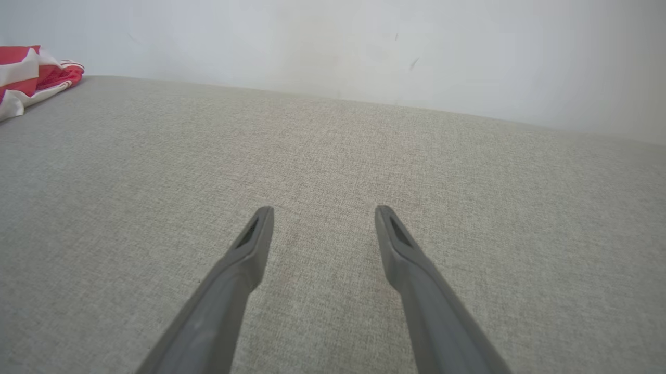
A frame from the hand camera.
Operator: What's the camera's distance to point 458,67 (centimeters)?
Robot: Looks like 35.8 centimeters.
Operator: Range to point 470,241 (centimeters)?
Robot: Close to 14.1 centimeters.
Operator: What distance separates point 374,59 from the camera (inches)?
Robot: The depth is 15.2 inches.
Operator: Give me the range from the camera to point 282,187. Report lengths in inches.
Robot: Its depth is about 6.7 inches.
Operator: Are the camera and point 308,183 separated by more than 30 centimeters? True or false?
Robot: False
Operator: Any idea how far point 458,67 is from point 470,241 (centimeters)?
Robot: That's roughly 31.3 centimeters.
